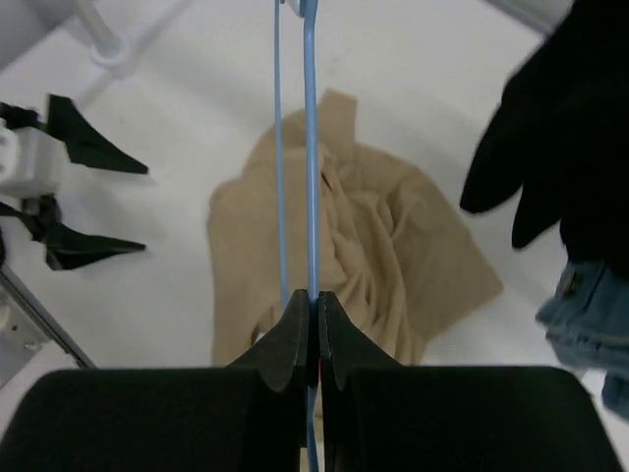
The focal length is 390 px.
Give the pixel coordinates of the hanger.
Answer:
(312, 148)

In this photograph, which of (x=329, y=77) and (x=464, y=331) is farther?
(x=329, y=77)

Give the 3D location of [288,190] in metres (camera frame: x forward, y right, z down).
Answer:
(0.418, -0.036, -0.054)

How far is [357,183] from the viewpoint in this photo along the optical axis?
1.521ft

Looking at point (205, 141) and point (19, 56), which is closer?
point (205, 141)

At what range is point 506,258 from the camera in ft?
1.463

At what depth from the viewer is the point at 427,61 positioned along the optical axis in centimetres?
52.8

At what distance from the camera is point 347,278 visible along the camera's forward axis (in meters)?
0.389

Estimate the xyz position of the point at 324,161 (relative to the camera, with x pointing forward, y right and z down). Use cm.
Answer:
(43.6, 0.3, -8.9)

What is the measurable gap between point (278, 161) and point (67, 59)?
365mm

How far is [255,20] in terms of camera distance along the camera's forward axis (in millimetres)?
555

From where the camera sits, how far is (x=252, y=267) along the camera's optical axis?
0.409m

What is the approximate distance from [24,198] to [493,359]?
46.8 centimetres

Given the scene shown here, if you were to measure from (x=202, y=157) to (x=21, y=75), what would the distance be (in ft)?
0.971

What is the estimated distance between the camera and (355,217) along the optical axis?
0.430m

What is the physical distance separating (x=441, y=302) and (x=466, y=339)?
4.8 centimetres

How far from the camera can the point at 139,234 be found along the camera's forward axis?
46.6 centimetres

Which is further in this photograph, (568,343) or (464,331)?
(464,331)
